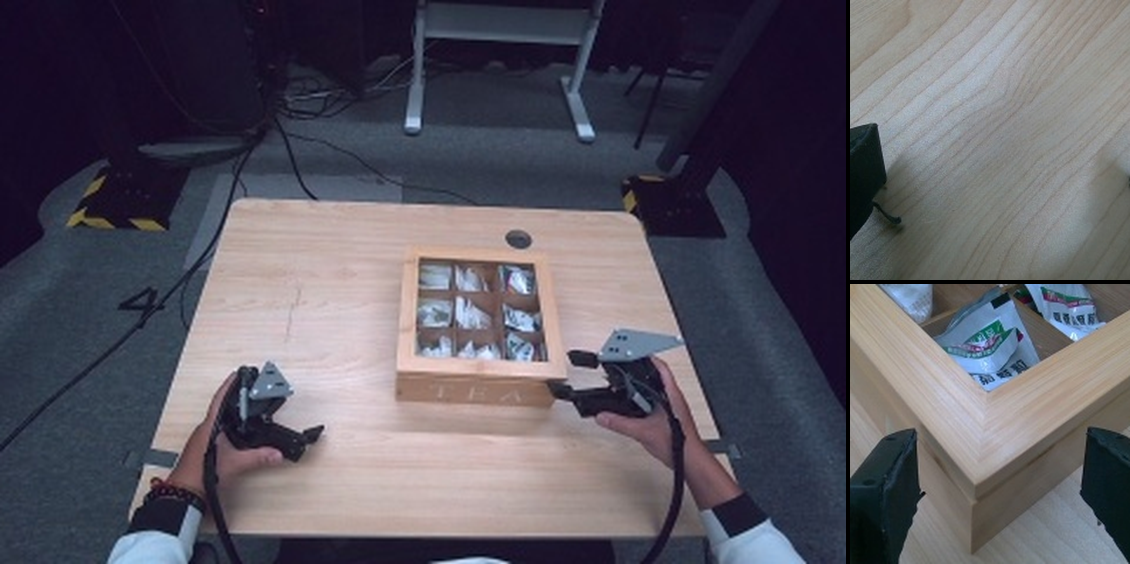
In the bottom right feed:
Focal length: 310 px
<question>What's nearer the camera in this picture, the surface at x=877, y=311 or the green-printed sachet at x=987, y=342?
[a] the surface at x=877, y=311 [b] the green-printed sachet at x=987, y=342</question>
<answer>a</answer>
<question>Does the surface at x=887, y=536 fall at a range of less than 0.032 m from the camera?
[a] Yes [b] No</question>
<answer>b</answer>
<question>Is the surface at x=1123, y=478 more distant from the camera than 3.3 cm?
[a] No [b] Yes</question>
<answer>b</answer>
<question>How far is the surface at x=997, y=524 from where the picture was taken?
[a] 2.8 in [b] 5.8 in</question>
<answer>b</answer>
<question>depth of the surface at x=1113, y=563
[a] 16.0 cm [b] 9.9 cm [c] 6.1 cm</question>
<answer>a</answer>
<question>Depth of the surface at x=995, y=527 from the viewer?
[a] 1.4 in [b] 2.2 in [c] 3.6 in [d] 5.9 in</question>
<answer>d</answer>
